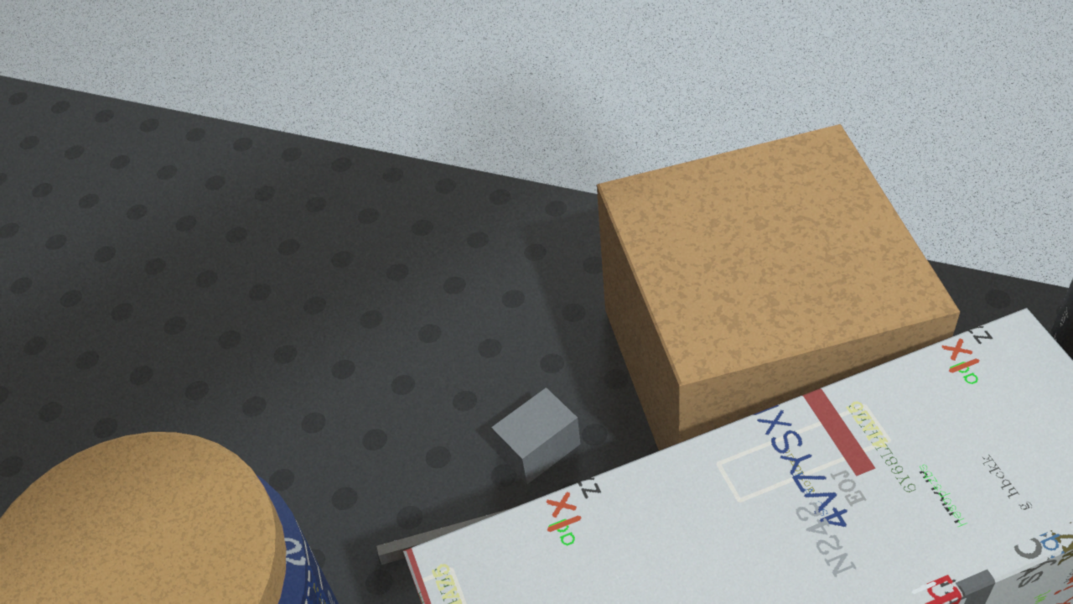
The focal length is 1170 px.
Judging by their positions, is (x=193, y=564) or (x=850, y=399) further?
(x=850, y=399)

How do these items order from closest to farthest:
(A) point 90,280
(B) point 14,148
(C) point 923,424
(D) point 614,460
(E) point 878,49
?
(C) point 923,424, (D) point 614,460, (A) point 90,280, (B) point 14,148, (E) point 878,49

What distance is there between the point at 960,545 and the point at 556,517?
11.0 centimetres

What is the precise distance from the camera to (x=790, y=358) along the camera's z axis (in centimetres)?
36.5

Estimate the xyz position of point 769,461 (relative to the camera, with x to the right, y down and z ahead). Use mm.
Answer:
(67, 46, 339)

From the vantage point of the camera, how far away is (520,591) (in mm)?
320

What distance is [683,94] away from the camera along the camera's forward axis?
1.587m

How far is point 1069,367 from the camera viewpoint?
0.350 meters

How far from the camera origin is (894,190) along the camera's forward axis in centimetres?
144.2

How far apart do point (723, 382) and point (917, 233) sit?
3.639 feet

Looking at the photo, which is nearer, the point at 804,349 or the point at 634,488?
the point at 634,488

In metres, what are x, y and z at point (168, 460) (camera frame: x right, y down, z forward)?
(-0.100, 0.043, 0.320)

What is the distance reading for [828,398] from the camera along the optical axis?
35.0cm

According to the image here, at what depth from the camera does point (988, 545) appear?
316 mm

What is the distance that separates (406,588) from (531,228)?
0.171m

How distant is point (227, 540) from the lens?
0.302 meters

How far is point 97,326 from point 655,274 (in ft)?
0.816

